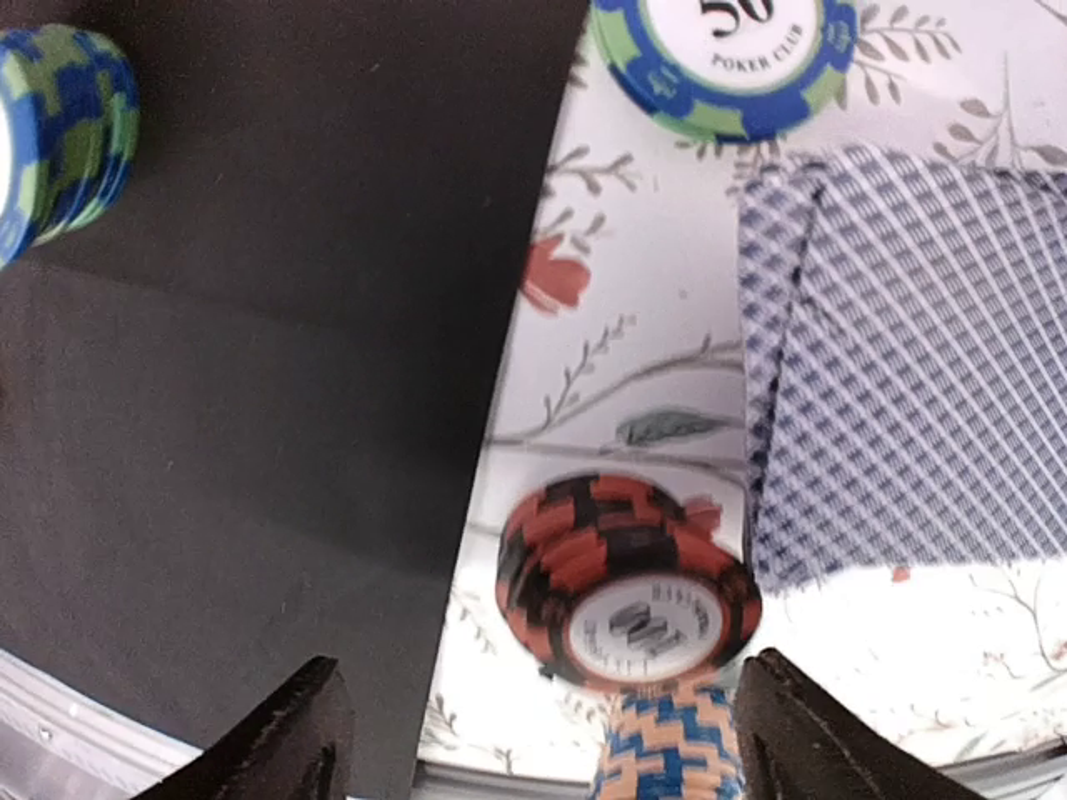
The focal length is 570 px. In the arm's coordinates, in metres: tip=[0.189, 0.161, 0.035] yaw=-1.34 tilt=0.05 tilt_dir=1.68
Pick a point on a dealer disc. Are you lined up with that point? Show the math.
Dealer disc: at (731, 70)
Going straight down, the gripper lands at: (543, 685)
Offset right in the image ≈ 0.028 m
Offset up in the image ≈ 0.098 m
Image right, in the arm's axes = (cos(yaw), sin(yaw)) = (cos(-1.34), sin(-1.34)) = (0.229, -0.973)
Image up, in the arm's axes = (-sin(yaw), cos(yaw)) = (0.973, 0.229)
Move = offset right * image right + offset up * image up = 0.028 * (0.229, -0.973) + 0.098 * (0.973, 0.229) = (0.102, -0.005) m
Target = tip + move = (0.189, 0.161) + (0.102, -0.005) = (0.291, 0.156) m
Length of the move = sqrt(0.102^2 + (-0.005)^2) = 0.102 m
Lined up (within 0.02 m)? 0.102 >= 0.02, so no
